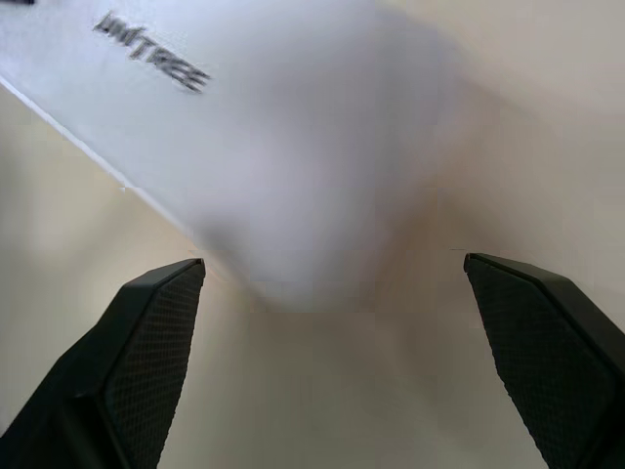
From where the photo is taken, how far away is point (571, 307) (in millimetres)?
66

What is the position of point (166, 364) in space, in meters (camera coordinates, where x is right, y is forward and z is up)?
(-0.028, 0.077, -0.026)

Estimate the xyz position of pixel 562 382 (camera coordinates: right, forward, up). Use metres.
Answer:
(0.043, 0.065, -0.025)

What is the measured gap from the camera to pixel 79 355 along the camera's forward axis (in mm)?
60

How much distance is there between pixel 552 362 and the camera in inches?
2.62

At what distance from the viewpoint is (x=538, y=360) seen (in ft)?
0.231

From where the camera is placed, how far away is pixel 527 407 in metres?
0.074

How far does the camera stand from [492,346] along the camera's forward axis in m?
0.088

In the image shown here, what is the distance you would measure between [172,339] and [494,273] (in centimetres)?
7.3

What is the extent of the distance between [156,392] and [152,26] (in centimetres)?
10.6

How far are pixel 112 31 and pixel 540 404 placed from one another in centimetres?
14.9

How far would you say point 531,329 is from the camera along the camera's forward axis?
2.85 inches

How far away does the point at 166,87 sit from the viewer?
11.8 cm

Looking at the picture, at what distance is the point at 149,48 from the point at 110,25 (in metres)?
0.017

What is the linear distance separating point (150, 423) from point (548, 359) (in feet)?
0.238

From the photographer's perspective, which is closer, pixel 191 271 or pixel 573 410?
pixel 573 410

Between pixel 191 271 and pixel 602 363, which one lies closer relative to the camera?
pixel 602 363

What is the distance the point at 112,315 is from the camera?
6.7 centimetres

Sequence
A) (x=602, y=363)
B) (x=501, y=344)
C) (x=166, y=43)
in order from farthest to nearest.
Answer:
(x=166, y=43) > (x=501, y=344) > (x=602, y=363)

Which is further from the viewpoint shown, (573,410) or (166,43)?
(166,43)

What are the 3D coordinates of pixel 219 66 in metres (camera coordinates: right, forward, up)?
(-0.026, 0.114, 0.050)

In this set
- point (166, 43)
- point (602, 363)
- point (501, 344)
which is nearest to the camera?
point (602, 363)
